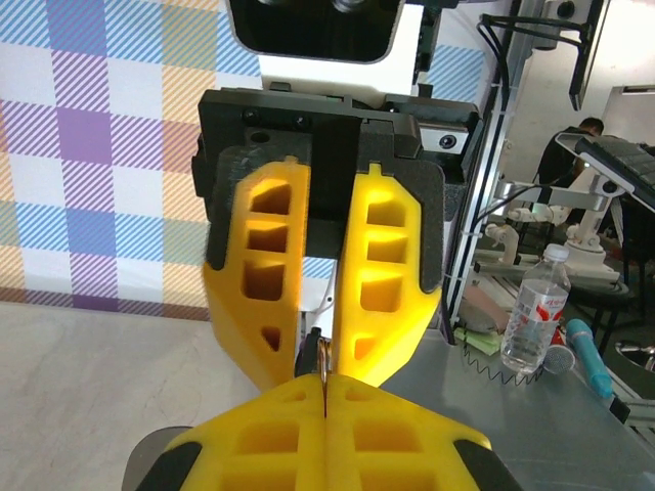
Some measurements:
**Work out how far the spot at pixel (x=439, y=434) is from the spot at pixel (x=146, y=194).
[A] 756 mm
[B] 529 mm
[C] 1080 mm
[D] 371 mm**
[A] 756 mm

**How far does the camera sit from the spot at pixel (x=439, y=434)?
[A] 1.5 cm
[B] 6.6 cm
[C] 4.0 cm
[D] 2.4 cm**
[B] 6.6 cm

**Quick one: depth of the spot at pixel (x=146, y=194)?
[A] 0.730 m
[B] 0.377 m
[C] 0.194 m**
[A] 0.730 m

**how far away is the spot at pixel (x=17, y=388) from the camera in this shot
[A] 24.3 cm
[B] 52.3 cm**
[B] 52.3 cm

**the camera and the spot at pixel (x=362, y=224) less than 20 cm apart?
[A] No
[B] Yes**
[B] Yes

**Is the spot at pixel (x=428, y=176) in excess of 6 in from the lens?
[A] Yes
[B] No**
[B] No

